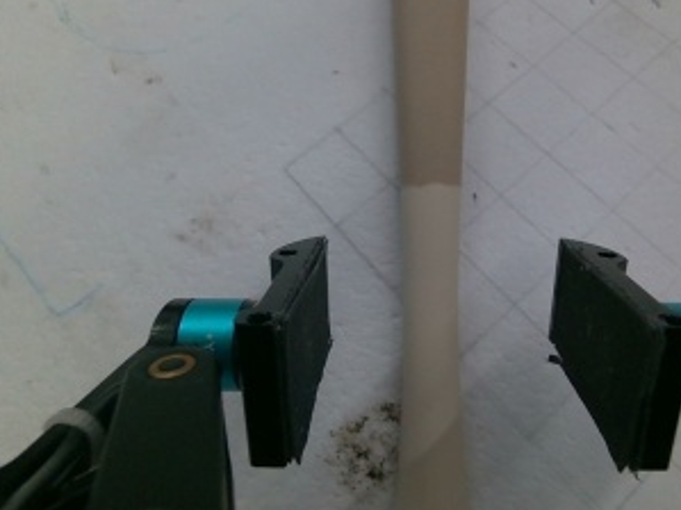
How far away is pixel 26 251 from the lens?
14.4 centimetres

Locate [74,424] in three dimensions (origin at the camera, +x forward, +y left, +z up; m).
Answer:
(0.066, 0.033, -0.022)

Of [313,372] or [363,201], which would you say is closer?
[313,372]

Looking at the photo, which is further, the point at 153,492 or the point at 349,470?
the point at 349,470

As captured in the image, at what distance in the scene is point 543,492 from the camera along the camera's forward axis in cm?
10.7

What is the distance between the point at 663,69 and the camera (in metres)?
0.14

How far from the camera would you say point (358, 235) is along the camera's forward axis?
0.13m

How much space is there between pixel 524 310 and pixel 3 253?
0.14 metres

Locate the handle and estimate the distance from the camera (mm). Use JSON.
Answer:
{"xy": [429, 262], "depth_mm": 128}

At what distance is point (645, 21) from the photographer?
14.7 centimetres

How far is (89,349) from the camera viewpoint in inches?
5.21

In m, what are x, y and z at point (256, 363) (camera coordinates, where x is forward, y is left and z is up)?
(0.071, 0.012, -0.015)

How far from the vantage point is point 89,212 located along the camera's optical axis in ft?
0.48

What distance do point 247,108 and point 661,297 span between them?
12.8cm

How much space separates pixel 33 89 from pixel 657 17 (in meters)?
0.20

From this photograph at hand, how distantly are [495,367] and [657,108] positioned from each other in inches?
3.62

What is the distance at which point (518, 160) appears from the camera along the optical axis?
0.445 ft

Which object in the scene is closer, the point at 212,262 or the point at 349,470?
the point at 349,470
